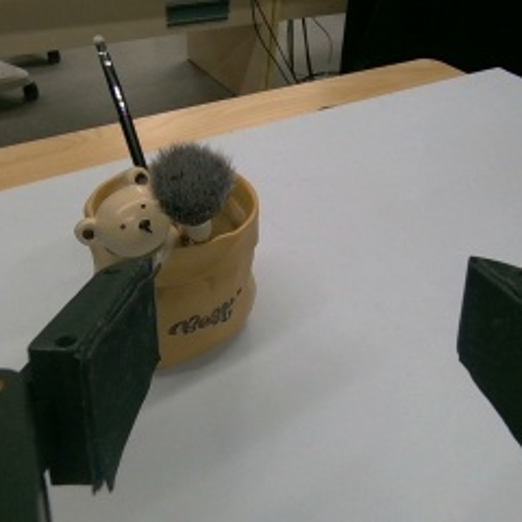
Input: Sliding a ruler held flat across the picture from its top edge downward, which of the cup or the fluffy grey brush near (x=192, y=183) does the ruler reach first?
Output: the fluffy grey brush
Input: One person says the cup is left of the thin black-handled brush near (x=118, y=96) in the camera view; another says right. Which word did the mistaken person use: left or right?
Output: left
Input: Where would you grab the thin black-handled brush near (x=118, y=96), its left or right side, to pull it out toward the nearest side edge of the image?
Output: left
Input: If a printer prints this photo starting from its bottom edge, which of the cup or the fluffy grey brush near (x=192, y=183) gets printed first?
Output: the cup
